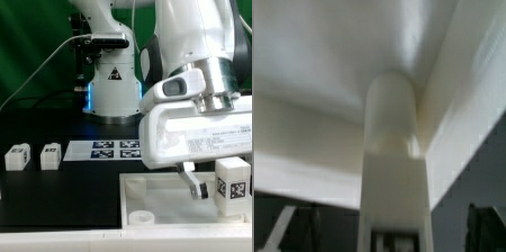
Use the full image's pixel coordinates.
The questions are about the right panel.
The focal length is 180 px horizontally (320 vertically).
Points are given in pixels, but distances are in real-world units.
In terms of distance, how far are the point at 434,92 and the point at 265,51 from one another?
0.324 ft

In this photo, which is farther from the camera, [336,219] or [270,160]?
[336,219]

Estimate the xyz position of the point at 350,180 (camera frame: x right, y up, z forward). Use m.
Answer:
(-0.021, -0.021, 0.119)

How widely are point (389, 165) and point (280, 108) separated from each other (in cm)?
8.0

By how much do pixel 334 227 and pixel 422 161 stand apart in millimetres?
176

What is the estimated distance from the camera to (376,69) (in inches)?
4.30

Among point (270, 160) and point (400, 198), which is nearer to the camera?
point (400, 198)

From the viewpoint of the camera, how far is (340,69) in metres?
0.110

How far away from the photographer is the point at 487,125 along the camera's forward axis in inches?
3.71

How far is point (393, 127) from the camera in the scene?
9.4 centimetres

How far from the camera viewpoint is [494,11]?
0.064m

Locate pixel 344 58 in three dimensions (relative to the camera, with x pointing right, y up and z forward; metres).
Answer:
(-0.022, 0.022, 0.106)

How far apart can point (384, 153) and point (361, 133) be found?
0.043 metres

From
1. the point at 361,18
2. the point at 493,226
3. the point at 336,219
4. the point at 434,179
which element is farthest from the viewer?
the point at 336,219

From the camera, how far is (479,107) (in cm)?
8.8

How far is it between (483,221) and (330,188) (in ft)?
0.300

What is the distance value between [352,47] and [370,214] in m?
0.054

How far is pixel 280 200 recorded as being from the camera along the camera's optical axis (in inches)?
7.61

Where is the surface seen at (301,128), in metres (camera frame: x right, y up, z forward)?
(-0.053, -0.002, 0.117)

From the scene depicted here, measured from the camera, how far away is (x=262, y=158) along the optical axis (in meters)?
0.108

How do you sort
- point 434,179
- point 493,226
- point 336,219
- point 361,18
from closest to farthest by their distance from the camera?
point 493,226 < point 361,18 < point 434,179 < point 336,219

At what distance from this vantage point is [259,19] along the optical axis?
0.094 m

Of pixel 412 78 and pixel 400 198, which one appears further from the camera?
pixel 412 78
